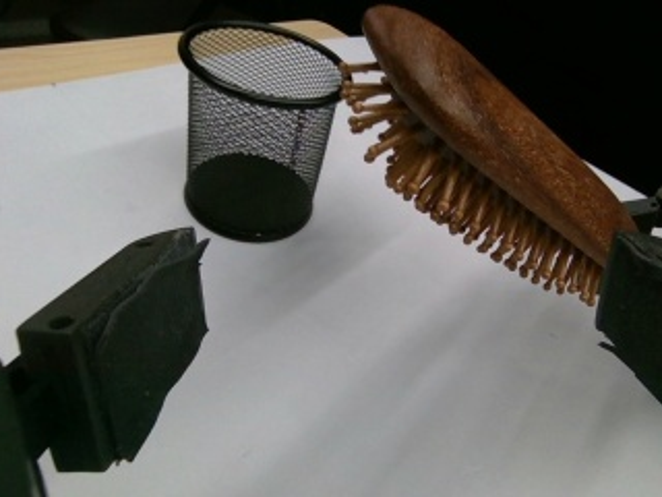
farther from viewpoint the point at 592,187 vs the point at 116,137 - The point at 116,137
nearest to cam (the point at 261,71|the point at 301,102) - The point at 301,102
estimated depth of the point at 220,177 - 10 inches
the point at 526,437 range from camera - 9 inches
